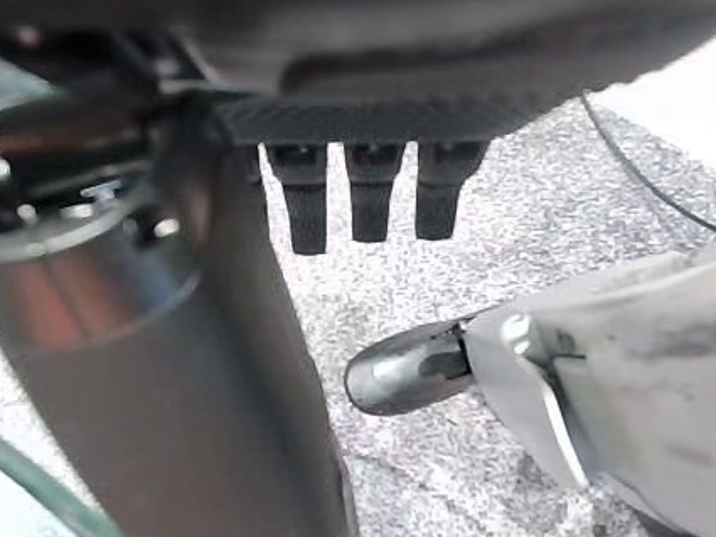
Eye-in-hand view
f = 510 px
1. Point column 652, row 423 and point column 243, row 214: distance?
A. 14.9 cm
B. 24.0 cm
A
2. closer one? point column 486, row 507 / point column 204, row 133
A. point column 486, row 507
B. point column 204, row 133
B
3. How much extra depth does point column 413, row 398 have over point column 652, row 423?
A. 18.3 cm
B. 32.2 cm
C. 10.3 cm
B
4. Give me the range from the camera to point column 304, row 433.
A. 8.5 cm
B. 1.2 cm
C. 2.3 cm
D. 4.4 cm
A
5. Let me know the depth of point column 637, row 411.
A. 16.6 cm
B. 27.1 cm
A
